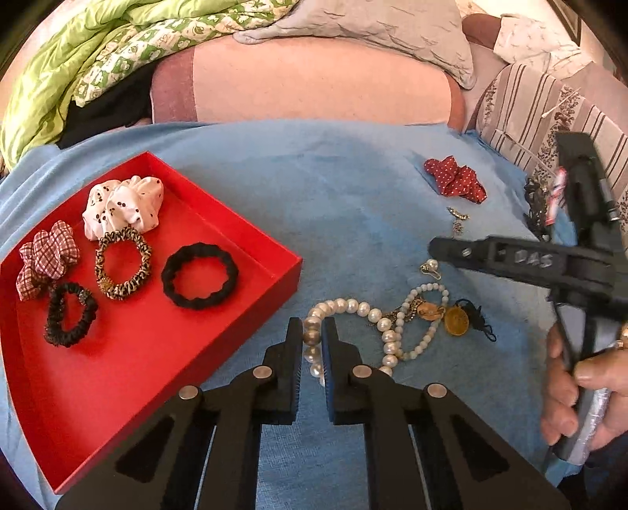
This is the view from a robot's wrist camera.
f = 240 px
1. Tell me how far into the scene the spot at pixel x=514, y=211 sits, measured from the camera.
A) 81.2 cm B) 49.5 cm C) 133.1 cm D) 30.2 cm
D
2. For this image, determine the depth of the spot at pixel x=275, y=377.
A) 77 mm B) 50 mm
A
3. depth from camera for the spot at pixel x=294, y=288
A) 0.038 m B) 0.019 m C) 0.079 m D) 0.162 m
D
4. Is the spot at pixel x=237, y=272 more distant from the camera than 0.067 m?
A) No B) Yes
B
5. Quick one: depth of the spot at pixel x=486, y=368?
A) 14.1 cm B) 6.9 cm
A
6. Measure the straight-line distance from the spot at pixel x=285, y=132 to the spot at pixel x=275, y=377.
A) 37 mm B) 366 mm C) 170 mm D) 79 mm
B
